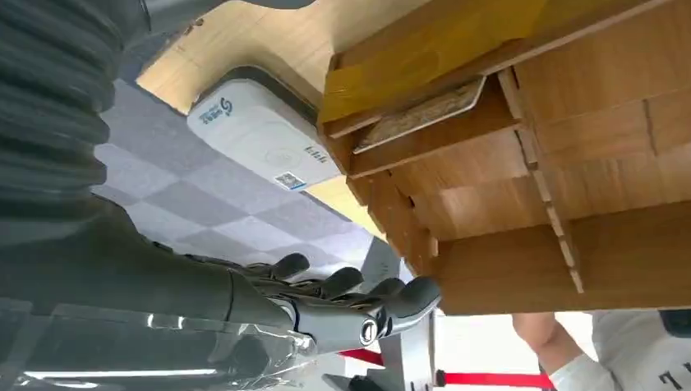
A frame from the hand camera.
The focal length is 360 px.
Operator: Distance from point 403,374 to point 509,139, in cm? Reply in plain English.
Robot: Roughly 118.2 centimeters.
Operator: From where the camera sits, does point 403,374 lie nearer than point 402,43?
Robot: No.
Operator: whats closer to the camera point 509,139 or point 352,54
Reply in plain English.
Robot: The closer one is point 509,139.
Operator: depth check: point 570,149 vs point 382,255, which is farther
Reply in plain English.
Robot: Point 382,255.
Operator: Give the depth of point 484,131 relative to the camera. (Unit: cm) Reply in plain English.
Robot: 17.1 centimeters, roughly.
